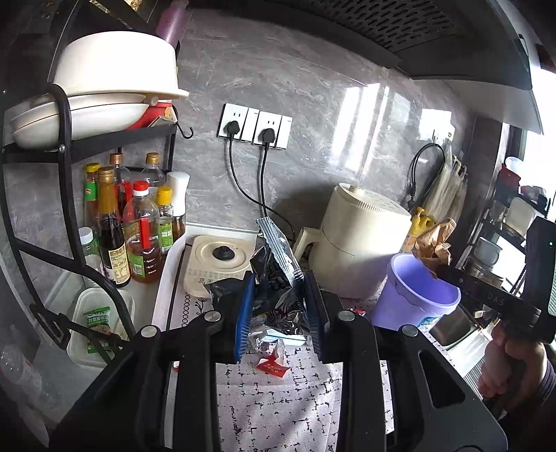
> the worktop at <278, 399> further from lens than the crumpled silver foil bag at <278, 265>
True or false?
True
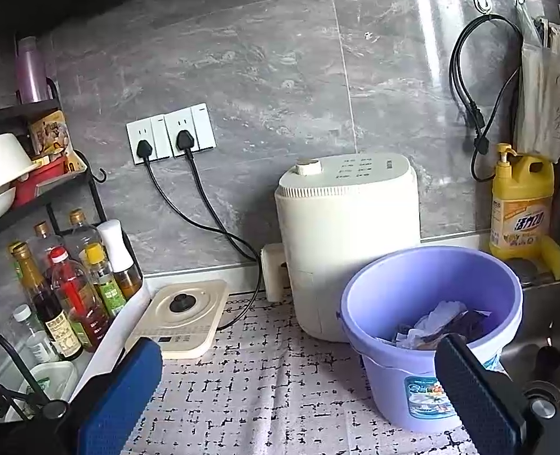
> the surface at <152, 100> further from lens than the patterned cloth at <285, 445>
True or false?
True
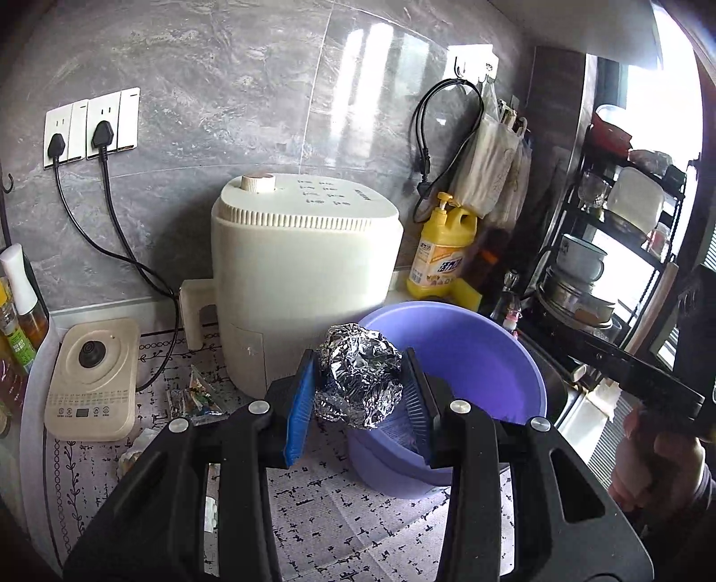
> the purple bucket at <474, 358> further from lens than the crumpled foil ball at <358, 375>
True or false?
True
